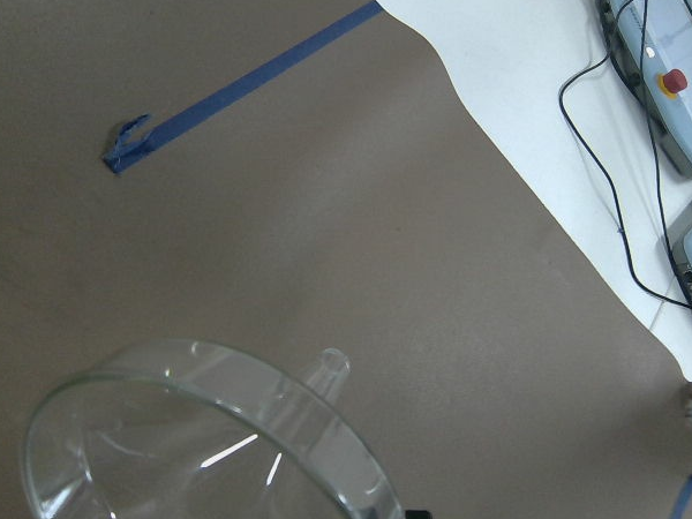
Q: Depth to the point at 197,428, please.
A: 0.237m or so.
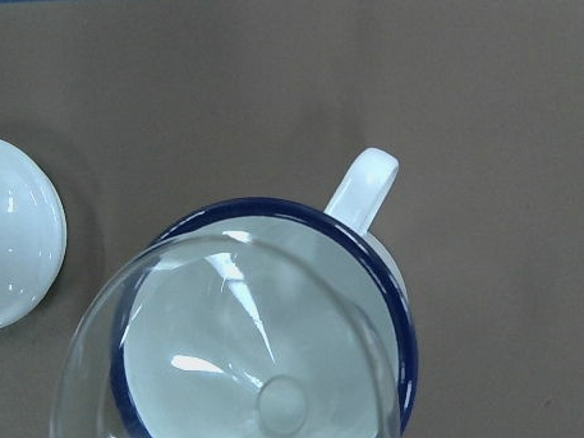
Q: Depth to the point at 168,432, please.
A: 0.218m or so.
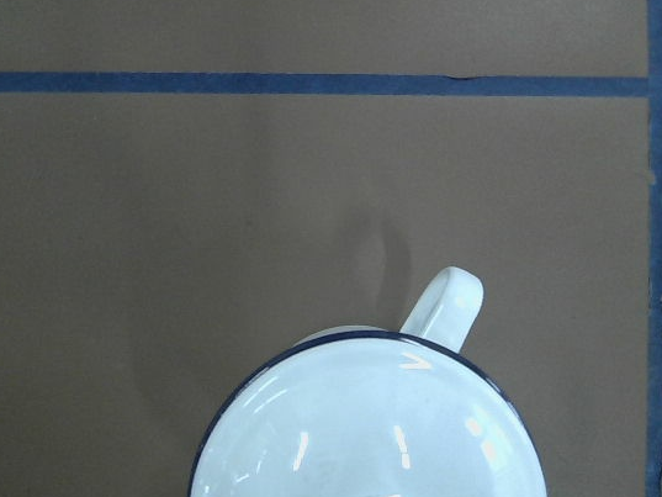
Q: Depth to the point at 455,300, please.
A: 0.205m or so.
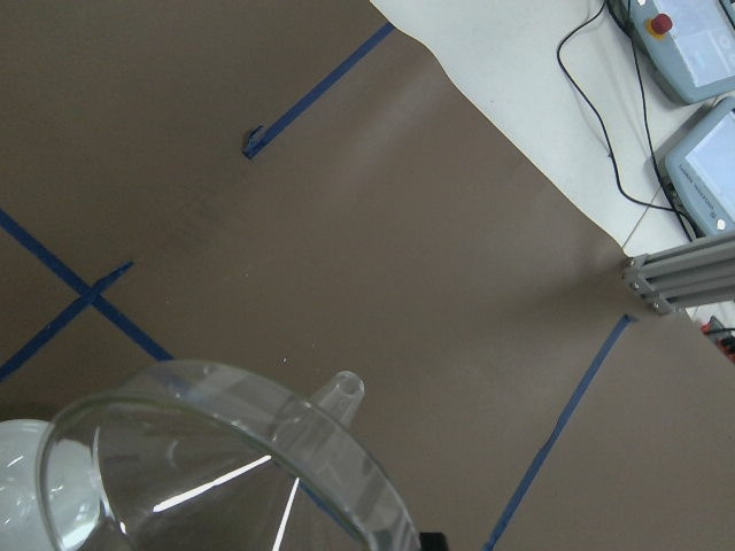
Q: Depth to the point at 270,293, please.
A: 0.459m or so.
